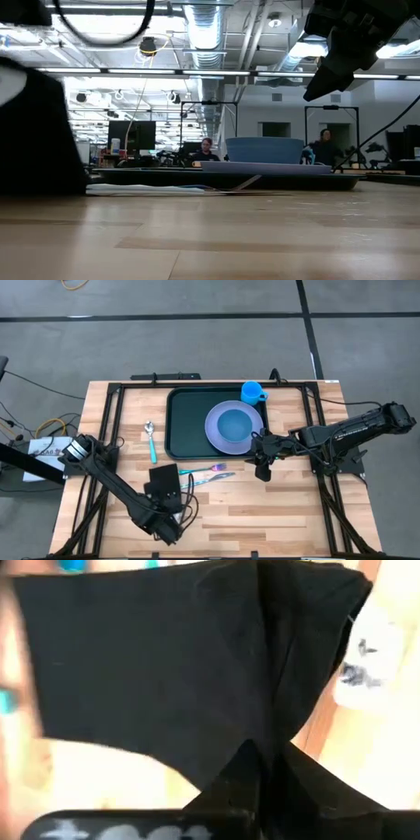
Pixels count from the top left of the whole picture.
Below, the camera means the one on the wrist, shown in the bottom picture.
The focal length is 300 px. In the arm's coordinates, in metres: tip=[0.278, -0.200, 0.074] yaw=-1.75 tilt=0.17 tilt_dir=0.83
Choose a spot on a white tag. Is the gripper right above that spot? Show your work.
White tag: at (365, 662)
Where the gripper would land: (277, 702)
Offset right in the picture ≈ 0.050 m
Offset up in the picture ≈ 0.024 m
Picture right, in the arm's axes = (cos(yaw), sin(yaw)) = (cos(-1.75), sin(-1.75)) = (-0.178, -0.984)
Picture up, in the arm's axes = (-sin(yaw), cos(yaw)) = (0.984, -0.178)
Move = offset right * picture right + offset up * picture up = 0.050 * (-0.178, -0.984) + 0.024 * (0.984, -0.178) = (0.015, -0.053) m
New position = tip + move = (0.278, -0.200) + (0.015, -0.053) = (0.293, -0.253) m
Length of the move = sqrt(0.015^2 + (-0.053)^2) = 0.055 m
Lined up (within 0.02 m)? 0.055 >= 0.02, so no
